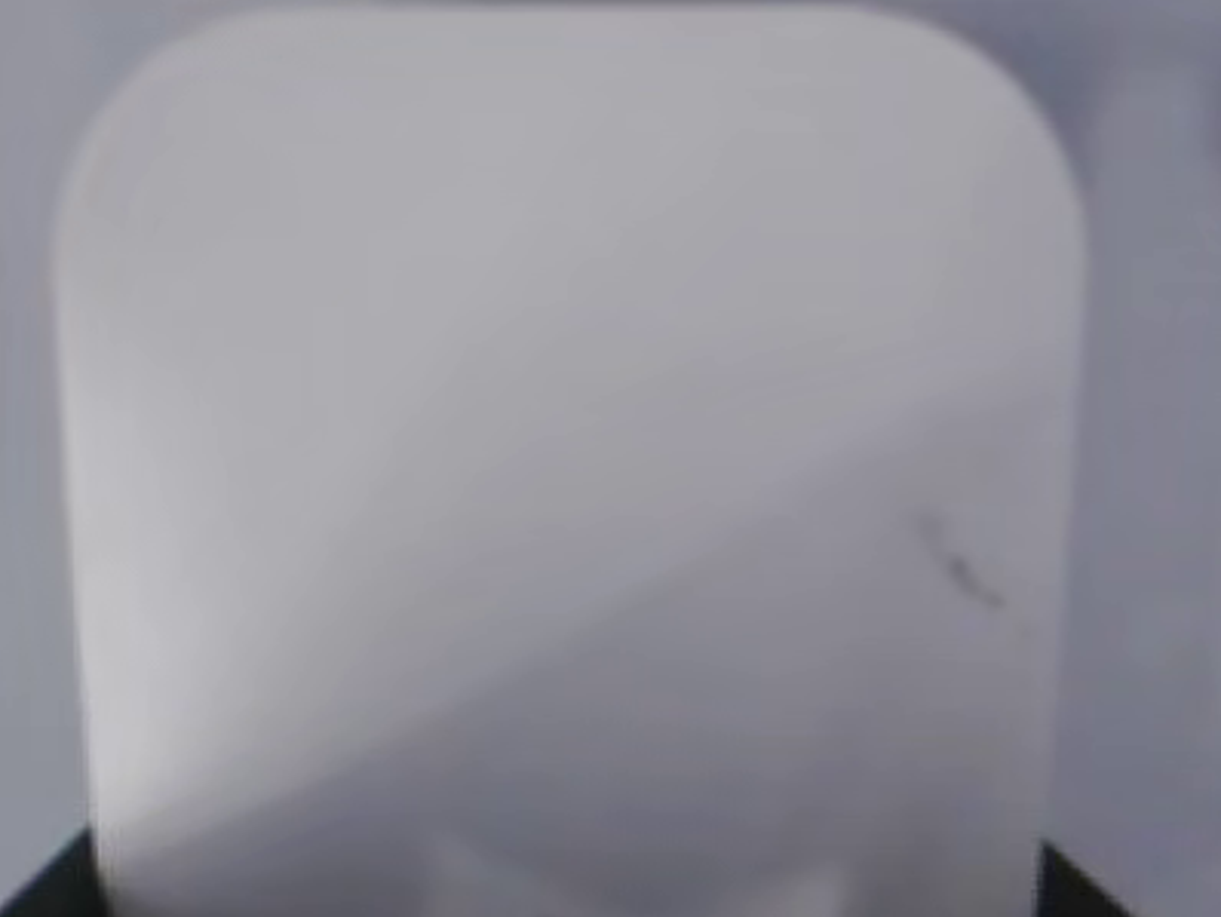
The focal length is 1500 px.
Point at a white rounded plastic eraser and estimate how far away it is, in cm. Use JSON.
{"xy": [569, 387], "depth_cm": 8.7}
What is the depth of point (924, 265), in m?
0.09
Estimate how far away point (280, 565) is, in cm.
9.0
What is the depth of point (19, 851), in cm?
13.4
